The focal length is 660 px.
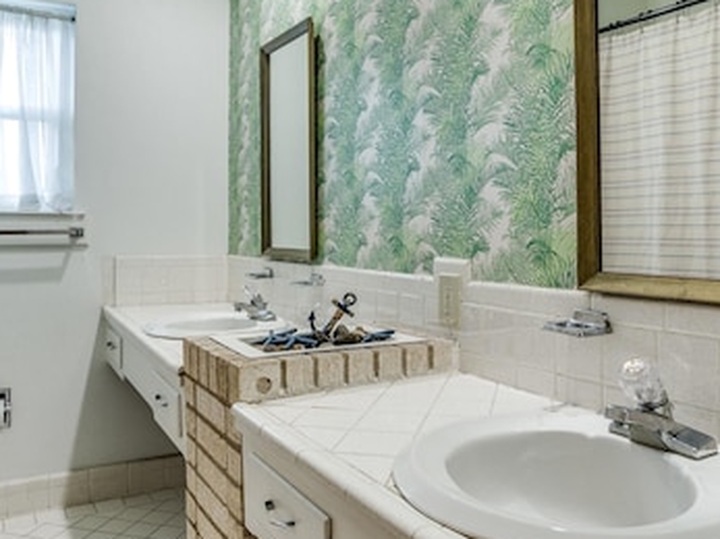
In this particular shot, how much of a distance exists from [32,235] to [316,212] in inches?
51.2

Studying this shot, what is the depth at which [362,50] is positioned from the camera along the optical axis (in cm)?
204

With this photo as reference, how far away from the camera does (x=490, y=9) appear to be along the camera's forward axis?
1.49 metres

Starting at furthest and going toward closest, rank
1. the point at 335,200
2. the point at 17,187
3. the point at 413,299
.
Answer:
the point at 17,187 → the point at 335,200 → the point at 413,299

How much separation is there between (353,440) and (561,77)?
819mm

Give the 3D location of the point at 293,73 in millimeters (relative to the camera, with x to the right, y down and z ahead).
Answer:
(-255, -761, 2495)

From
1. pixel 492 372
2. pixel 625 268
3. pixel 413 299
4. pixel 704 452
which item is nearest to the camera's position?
pixel 704 452

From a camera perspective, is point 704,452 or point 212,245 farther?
point 212,245

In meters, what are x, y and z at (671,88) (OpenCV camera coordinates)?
(0.55, -0.32, 1.12)

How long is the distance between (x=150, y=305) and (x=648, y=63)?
2.43 meters

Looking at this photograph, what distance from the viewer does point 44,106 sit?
283 cm

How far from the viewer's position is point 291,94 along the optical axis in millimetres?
2512

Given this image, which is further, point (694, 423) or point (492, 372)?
point (492, 372)

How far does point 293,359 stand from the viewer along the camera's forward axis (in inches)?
54.1

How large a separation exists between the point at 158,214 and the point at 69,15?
96 centimetres

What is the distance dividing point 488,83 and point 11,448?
249 cm

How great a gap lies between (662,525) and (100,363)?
269 centimetres

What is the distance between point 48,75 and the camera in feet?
9.30

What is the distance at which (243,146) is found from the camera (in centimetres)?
299

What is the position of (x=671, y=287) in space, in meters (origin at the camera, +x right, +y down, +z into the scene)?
(0.53, 0.03, 1.11)

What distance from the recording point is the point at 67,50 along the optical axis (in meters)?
2.87

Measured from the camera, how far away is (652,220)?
1162 millimetres

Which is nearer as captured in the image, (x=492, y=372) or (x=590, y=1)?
(x=590, y=1)
